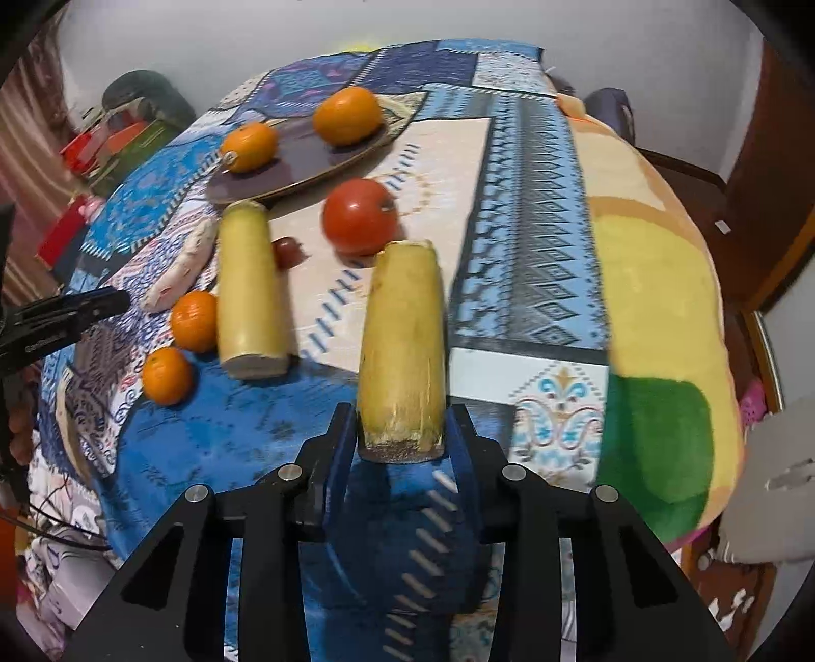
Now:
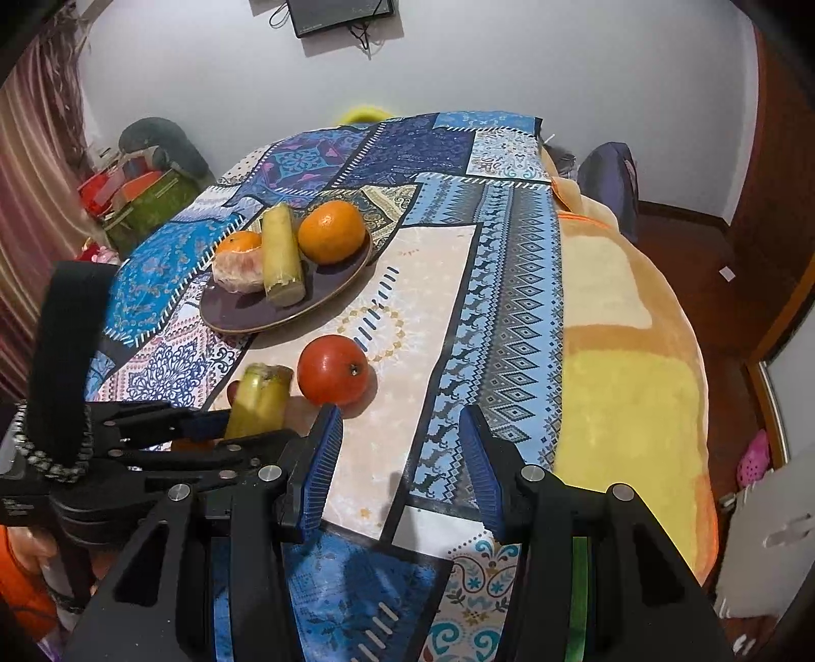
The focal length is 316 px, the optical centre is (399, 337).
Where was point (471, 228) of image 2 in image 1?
[486, 119]
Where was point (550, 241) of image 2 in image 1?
[563, 133]
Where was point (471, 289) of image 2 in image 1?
[494, 160]
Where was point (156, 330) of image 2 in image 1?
[154, 235]
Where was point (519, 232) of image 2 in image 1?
[532, 124]
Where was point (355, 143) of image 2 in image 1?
[357, 65]
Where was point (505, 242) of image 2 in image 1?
[520, 130]
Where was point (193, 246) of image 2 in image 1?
[193, 158]
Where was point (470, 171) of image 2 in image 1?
[476, 84]
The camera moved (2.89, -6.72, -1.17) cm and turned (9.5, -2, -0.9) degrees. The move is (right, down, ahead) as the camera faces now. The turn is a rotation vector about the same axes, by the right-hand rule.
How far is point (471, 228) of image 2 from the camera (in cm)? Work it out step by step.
Same point in image 1: (486, 119)
Lens distortion: too large to triangulate
Estimated depth ≈ 30.5 cm
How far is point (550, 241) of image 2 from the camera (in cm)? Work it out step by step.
Same point in image 1: (563, 133)
Lens distortion: too large to triangulate
Estimated depth ≈ 27.1 cm
